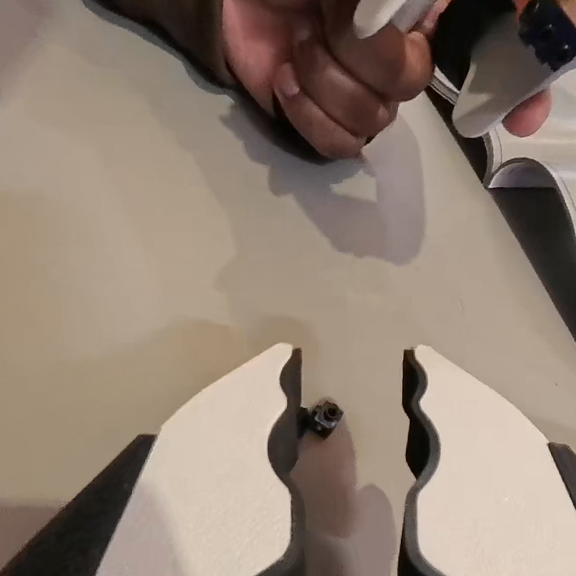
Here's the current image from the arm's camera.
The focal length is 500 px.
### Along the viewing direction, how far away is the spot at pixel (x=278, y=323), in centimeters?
Approx. 20.3 centimeters.

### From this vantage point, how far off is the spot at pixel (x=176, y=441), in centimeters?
Approx. 9.2 centimeters.

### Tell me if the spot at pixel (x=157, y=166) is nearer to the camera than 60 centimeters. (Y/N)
Y.

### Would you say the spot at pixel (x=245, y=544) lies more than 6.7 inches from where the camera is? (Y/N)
N.

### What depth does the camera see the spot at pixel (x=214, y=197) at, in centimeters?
Approx. 23.5 centimeters.

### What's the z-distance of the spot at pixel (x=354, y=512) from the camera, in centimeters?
Approx. 16.2 centimeters.

